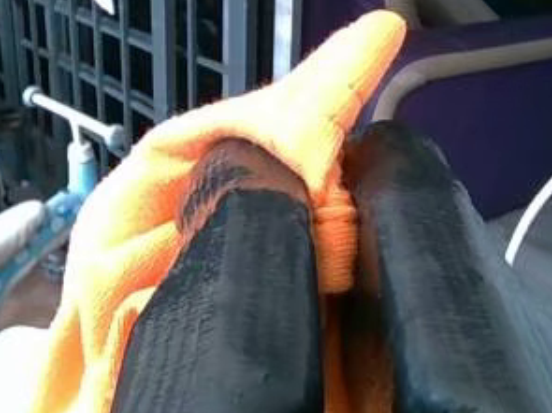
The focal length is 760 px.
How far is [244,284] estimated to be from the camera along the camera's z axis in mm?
63

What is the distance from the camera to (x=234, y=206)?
0.07 metres

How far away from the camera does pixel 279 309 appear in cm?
6.2

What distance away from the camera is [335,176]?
82 mm

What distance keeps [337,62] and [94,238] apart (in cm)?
4.3

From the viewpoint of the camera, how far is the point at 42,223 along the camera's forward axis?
4.538 feet

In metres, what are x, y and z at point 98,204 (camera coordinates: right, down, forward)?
(-0.026, 0.000, 0.111)

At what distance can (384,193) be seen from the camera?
75mm

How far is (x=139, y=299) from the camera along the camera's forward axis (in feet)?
0.32

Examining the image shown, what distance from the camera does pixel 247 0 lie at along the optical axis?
117.7 cm

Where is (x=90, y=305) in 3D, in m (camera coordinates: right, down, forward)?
(-0.025, 0.013, 0.104)

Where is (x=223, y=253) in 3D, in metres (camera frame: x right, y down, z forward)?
(-0.005, 0.004, 0.067)

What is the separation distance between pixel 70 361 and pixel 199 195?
0.05m

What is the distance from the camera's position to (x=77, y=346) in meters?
0.11

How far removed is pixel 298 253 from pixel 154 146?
42 mm
